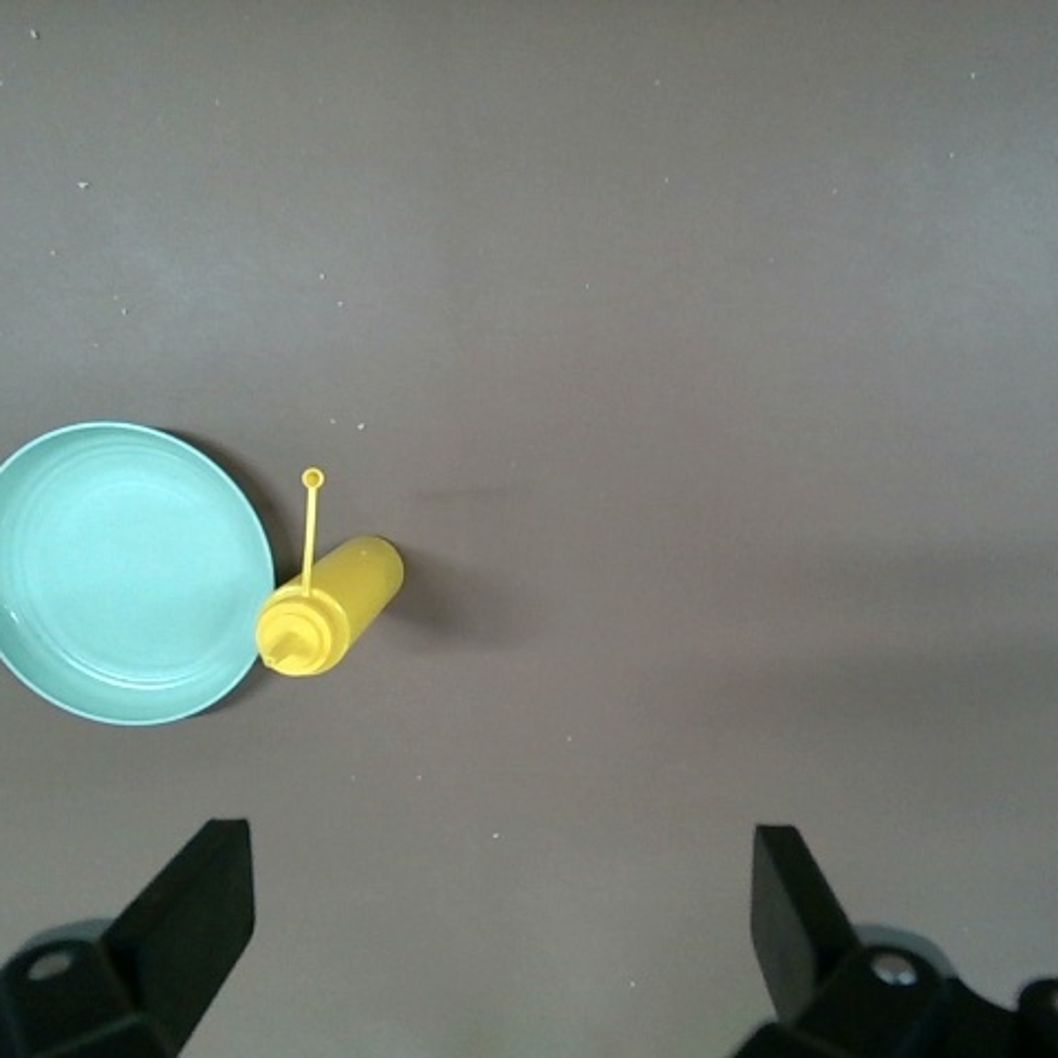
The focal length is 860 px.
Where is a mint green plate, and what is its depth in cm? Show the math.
Position in the image: (117, 563)
Edges: (84, 715), (150, 431)
Apparent span = sqrt((150 - 84)**2 + (715 - 431)**2) = 292 px
Real span ~ 19.5 cm
Depth = focal length * real span / apparent span = 860 * 19.5 / 292 = 57.4 cm
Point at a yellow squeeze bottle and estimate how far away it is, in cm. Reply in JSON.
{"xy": [325, 607], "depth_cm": 41.6}
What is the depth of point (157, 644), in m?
0.57
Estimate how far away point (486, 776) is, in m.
0.59
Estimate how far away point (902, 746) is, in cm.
57.6
